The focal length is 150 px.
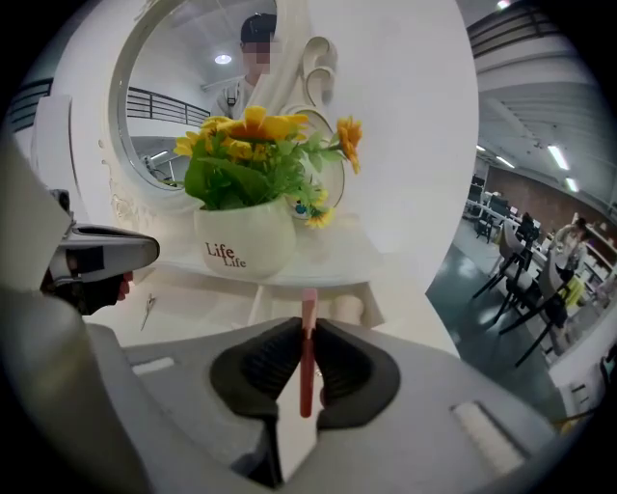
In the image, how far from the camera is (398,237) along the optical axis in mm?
299

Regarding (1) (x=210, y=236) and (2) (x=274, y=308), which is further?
(2) (x=274, y=308)

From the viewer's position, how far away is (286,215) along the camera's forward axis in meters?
0.16

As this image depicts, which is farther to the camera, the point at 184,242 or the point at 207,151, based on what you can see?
the point at 184,242

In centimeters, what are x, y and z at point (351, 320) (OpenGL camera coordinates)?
(5.2, -8.9, -16.2)

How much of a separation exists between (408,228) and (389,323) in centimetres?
24.4

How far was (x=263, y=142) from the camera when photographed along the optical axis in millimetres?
102

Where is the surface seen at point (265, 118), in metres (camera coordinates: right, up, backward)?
(-0.029, 0.088, -0.078)

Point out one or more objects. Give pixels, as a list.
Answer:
- thin makeup stick [306, 381]

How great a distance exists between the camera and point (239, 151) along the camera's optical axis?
0.354ft

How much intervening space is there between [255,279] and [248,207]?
7.7cm

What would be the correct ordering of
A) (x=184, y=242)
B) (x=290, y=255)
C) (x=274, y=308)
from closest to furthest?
(x=290, y=255), (x=274, y=308), (x=184, y=242)

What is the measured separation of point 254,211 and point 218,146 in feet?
0.23

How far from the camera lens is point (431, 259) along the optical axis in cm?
34.4

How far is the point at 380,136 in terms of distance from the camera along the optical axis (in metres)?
0.19

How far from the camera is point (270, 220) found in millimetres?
136

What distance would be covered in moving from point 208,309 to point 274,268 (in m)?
0.18

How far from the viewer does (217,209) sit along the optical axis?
0.420ft
